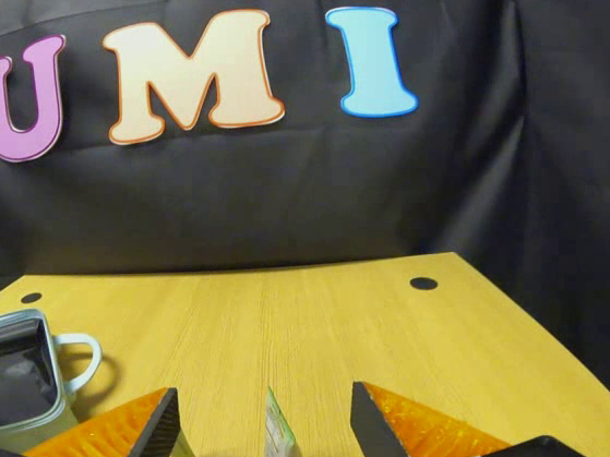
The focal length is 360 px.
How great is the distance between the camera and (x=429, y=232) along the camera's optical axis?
843 mm

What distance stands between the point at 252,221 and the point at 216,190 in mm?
114

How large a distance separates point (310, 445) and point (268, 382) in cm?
13.4

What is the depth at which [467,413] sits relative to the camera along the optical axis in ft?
1.12

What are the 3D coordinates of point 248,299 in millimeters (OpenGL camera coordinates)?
(-110, -159, -671)

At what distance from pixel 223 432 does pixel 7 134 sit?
896 mm

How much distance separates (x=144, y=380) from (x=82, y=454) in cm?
42.8

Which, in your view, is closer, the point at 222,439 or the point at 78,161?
the point at 222,439

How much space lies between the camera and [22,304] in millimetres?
609

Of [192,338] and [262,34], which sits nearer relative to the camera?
[192,338]

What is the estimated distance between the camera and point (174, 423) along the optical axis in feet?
0.40

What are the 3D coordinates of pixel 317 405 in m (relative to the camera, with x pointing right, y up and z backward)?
(0.022, -0.253, -0.391)

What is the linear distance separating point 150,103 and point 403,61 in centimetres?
58.9

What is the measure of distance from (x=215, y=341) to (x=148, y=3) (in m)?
0.85

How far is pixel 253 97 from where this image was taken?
2.301 feet

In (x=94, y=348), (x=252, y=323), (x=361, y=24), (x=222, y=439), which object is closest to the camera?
(x=222, y=439)

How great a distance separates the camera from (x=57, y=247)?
728 mm

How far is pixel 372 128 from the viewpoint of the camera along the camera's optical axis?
74.4 centimetres

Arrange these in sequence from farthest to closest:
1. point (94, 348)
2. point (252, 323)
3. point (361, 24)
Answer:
point (361, 24) > point (252, 323) > point (94, 348)

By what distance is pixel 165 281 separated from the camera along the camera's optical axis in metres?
0.75

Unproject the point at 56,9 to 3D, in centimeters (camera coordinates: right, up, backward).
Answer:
(-60.7, 66.4, -54.7)

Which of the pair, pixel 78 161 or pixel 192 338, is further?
pixel 78 161

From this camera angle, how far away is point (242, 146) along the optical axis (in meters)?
0.72
